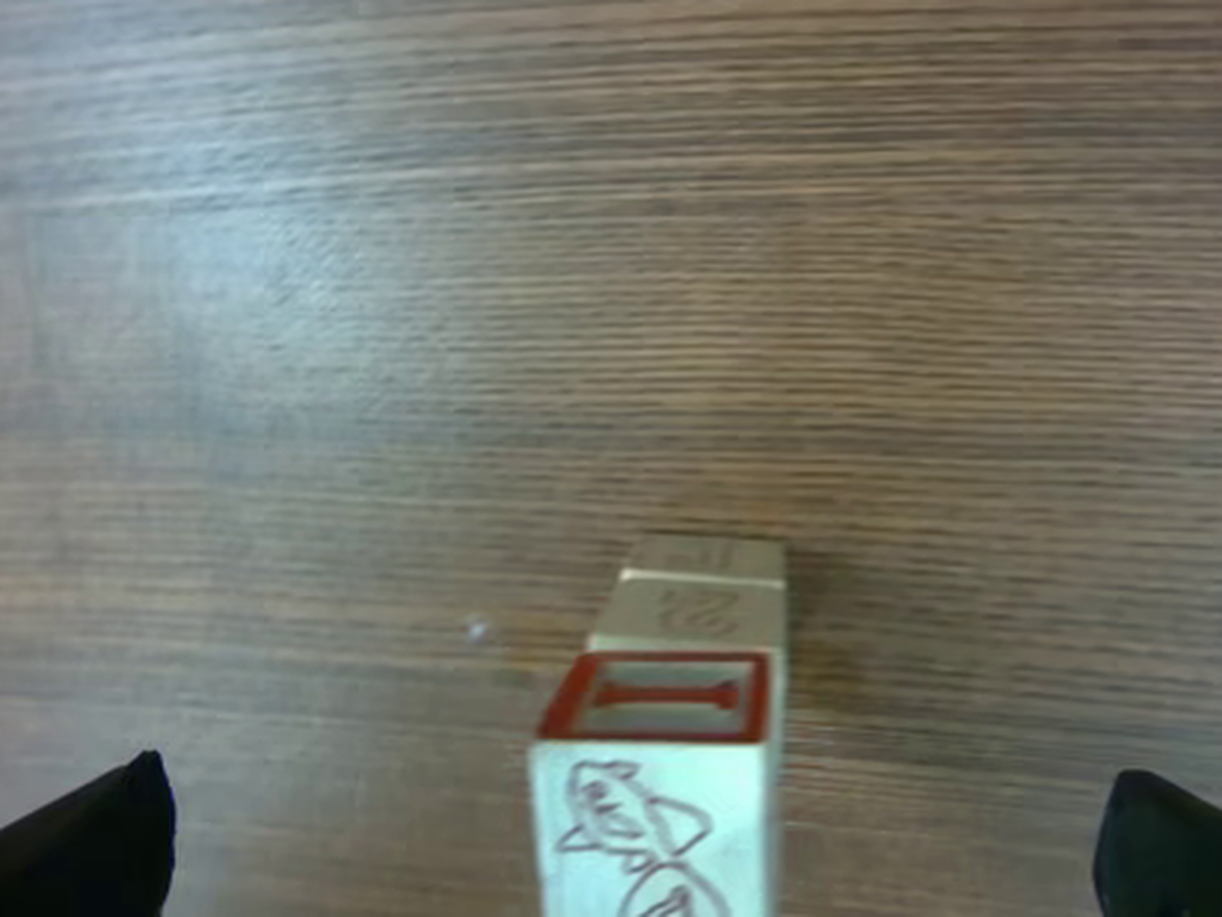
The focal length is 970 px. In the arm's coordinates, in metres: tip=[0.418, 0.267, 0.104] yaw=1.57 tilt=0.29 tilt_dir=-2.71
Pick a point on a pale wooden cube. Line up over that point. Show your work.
Pale wooden cube: at (654, 752)
Going straight down, the gripper lands at: (667, 680)
Gap right in the picture ~ 0.000 m
Gap up in the picture ~ -0.004 m
Picture right, in the arm's axes = (cos(yaw), sin(yaw)) = (cos(1.57), sin(1.57)) = (0.001, 1.000)
Picture up, in the arm's axes = (-sin(yaw), cos(yaw)) = (-1.000, 0.001)
Move = gap right * picture right + gap up * picture up = 0.000 * (0.001, 1.000) + (-0.004) * (-1.000, 0.001) = (0.004, 0.000) m
Target = tip + move = (0.418, 0.267) + (0.004, 0.000) = (0.422, 0.267) m
Length of the move = sqrt(0.004**2 + 0.000**2) = 0.004 m
Lined up already (within 0.02 m)? 0.004 < 0.02, so yes
